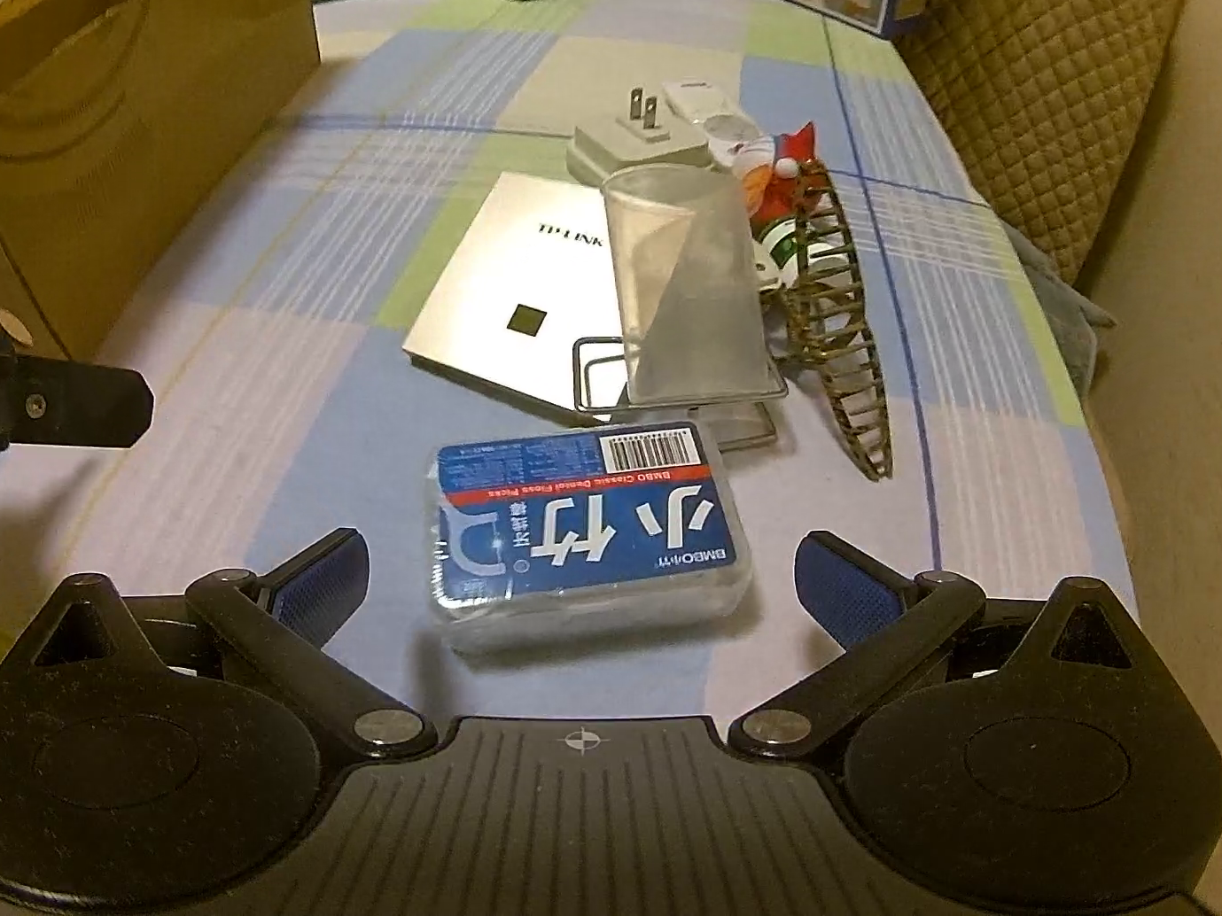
What is the longest measurement of the blue label at pixel [575, 509]? I need it in cm. A rough figure will do. Don't use digits.
Eight centimetres
how far away is the blue label at pixel [575, 509] from the camera in this shot
I need it in cm. A rough figure will do. Don't use digits.
Seventeen centimetres
